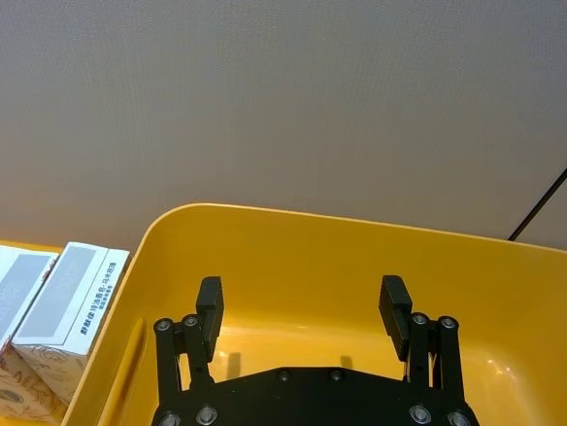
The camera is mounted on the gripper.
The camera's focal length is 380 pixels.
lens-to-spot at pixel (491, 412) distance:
28.3 centimetres
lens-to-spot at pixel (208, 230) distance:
23.9 centimetres
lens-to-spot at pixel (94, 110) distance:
19.5 centimetres
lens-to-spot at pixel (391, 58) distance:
16.8 centimetres
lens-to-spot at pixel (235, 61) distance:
17.3 centimetres
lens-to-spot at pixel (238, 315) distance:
29.7 centimetres
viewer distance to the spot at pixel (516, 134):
19.1 centimetres
